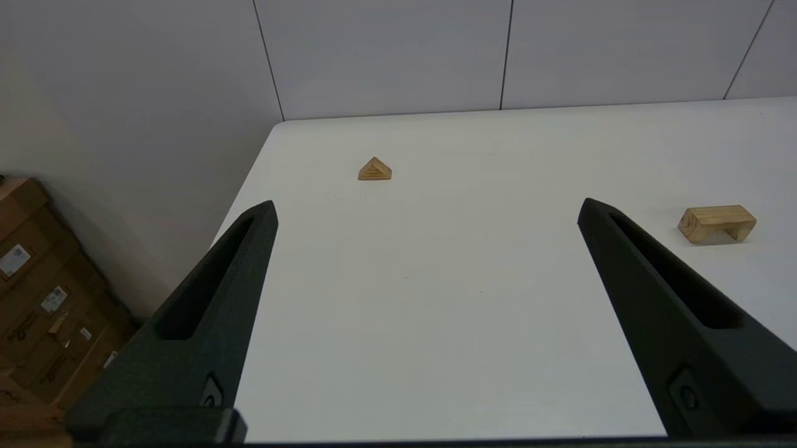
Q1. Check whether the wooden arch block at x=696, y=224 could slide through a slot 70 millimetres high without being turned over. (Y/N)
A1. Y

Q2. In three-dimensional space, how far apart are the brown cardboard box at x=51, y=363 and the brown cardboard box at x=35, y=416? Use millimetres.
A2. Around 160 millimetres

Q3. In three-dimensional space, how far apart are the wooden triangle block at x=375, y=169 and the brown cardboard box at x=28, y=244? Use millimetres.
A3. Around 846 millimetres

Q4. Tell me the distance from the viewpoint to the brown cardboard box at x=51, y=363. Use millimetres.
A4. Around 950 millimetres

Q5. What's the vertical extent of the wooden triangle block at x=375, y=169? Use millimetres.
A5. Around 18 millimetres

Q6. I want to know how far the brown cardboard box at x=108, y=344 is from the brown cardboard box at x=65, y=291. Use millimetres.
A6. Around 236 millimetres

